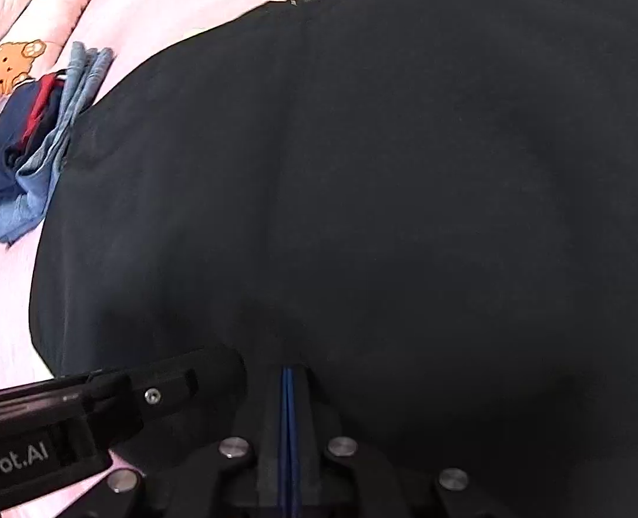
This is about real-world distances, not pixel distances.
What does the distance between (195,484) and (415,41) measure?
192 mm

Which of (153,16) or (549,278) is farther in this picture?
(153,16)

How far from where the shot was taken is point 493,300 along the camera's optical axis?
0.111 m

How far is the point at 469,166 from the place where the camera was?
0.126 metres

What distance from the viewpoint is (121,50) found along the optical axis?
0.384 meters

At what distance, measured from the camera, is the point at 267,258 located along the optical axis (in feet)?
0.525

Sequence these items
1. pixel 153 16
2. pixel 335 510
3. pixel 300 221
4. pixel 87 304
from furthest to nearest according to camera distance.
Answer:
pixel 153 16 → pixel 87 304 → pixel 300 221 → pixel 335 510

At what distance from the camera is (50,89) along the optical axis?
334 mm

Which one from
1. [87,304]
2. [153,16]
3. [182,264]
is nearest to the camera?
[182,264]

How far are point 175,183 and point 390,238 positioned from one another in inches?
5.26

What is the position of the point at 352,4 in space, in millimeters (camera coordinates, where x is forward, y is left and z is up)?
(173, -24, 150)

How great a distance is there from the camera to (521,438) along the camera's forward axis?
3.81 inches

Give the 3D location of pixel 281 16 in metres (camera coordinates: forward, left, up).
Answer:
(0.200, 0.021, 0.162)

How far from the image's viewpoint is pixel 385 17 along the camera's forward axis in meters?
0.160

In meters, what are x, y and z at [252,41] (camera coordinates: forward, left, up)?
(0.201, 0.040, 0.142)

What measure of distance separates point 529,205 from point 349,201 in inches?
2.80

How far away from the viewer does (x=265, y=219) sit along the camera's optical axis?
0.165m

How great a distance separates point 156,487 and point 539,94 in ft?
0.608

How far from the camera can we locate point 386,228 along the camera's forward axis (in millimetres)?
134

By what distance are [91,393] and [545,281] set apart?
158 mm

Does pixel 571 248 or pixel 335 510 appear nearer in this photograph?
pixel 335 510

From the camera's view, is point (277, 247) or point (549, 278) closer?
point (549, 278)

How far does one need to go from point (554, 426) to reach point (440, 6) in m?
0.194
